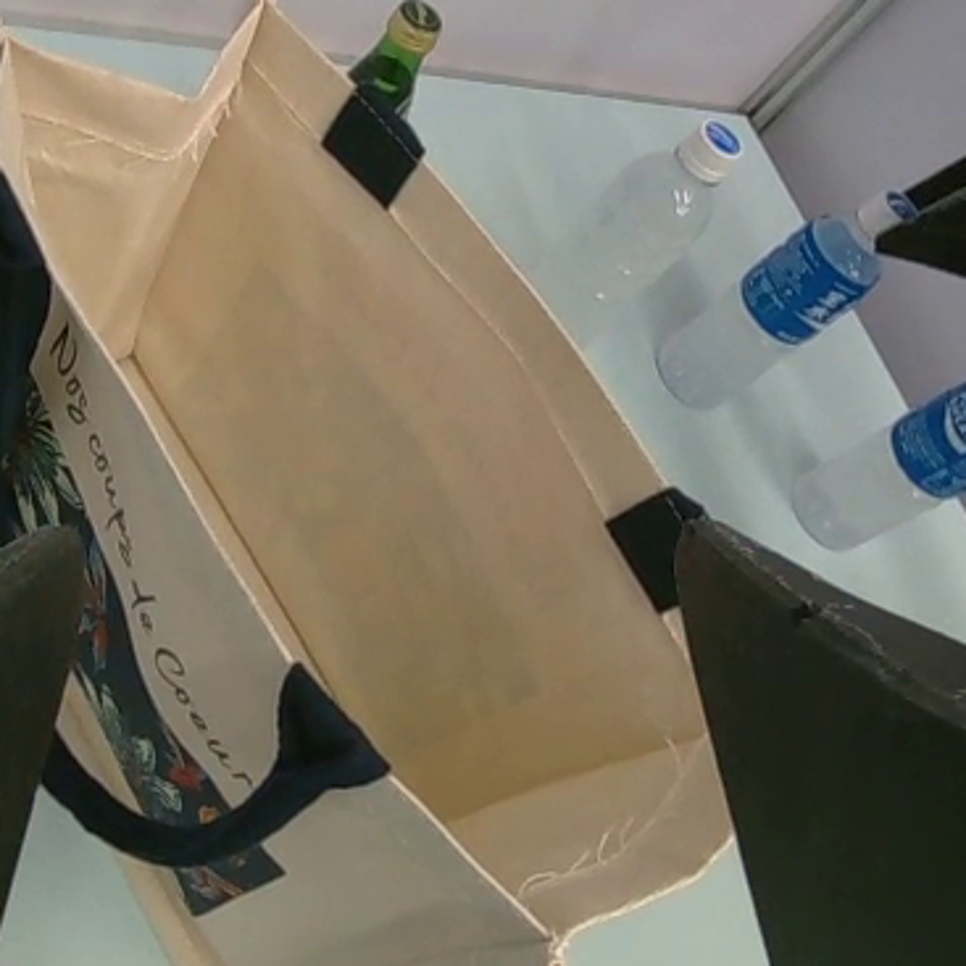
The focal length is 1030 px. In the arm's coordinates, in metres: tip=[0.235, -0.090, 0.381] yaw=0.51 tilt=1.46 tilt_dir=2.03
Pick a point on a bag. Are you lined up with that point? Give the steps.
Bag: pixel (411, 751)
Spot straight below the gripper: (93, 827)
Error right in the picture ≈ 0.162 m
Error up in the picture ≈ 0.065 m
Picture right, in the arm's axes = (cos(yaw), sin(yaw)) = (cos(0.51), sin(0.51)) = (0.873, 0.488)
Picture up, in the arm's axes = (-sin(yaw), cos(yaw)) = (-0.488, 0.873)
Move = error right · picture right + error up · picture up = 0.162 · (0.873, 0.488) + 0.065 · (-0.488, 0.873) = (0.110, 0.136) m
Target = tip + move = (0.235, -0.090) + (0.110, 0.136) = (0.345, 0.046) m
Length of the move = √(0.110² + 0.136²) = 0.175 m
Lined up (within 0.02 m)? 0.175 ≥ 0.02, so no
